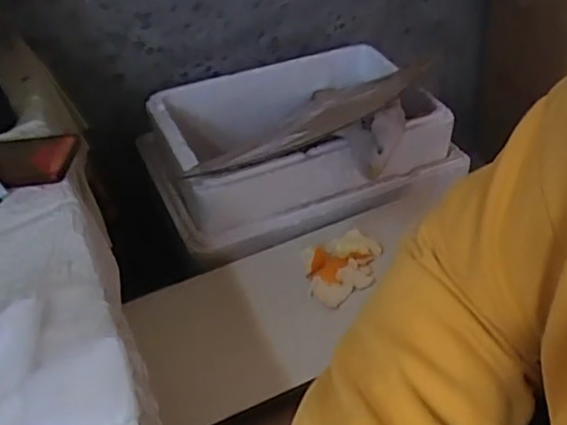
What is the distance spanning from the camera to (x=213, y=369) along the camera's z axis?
0.720m

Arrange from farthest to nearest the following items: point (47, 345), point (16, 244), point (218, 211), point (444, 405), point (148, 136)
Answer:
point (148, 136) > point (218, 211) > point (16, 244) > point (47, 345) > point (444, 405)

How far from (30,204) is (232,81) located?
0.492 metres

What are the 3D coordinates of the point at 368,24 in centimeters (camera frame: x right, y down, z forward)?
(16.3, -35.6, 110.5)

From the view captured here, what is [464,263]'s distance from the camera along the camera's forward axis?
0.305m

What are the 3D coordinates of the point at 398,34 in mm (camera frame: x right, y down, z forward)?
(227, -347, 1133)

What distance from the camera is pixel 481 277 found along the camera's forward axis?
11.41 inches

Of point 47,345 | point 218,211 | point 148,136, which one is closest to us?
point 47,345

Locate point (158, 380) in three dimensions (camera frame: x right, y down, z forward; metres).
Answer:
(-0.147, 0.200, 0.705)

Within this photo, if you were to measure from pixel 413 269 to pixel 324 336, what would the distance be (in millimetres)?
411

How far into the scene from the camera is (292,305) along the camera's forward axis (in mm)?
757

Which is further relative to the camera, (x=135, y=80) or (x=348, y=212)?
(x=135, y=80)

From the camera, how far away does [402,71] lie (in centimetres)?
96.1

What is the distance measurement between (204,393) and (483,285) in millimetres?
496

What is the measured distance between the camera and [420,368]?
0.296 m

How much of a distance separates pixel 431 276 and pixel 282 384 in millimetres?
435

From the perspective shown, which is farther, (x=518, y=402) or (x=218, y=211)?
(x=218, y=211)

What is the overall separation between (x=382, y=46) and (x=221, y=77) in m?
0.349

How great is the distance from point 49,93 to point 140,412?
64.8cm

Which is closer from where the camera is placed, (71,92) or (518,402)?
(518,402)

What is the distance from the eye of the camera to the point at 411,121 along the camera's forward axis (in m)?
0.878

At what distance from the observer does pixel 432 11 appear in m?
1.128

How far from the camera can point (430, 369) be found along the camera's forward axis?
0.971 feet
